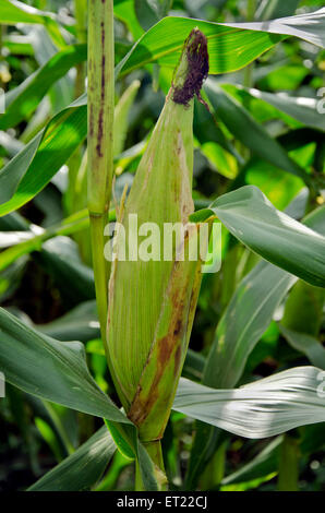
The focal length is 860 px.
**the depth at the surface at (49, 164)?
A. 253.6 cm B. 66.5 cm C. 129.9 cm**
B. 66.5 cm

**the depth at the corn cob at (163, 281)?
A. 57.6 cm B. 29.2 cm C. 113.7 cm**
A. 57.6 cm

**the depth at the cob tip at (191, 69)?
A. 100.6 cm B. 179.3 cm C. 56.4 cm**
C. 56.4 cm

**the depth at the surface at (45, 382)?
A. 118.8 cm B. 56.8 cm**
B. 56.8 cm

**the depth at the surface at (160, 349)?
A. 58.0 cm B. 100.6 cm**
A. 58.0 cm

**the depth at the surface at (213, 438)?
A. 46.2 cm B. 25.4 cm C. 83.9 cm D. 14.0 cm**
C. 83.9 cm

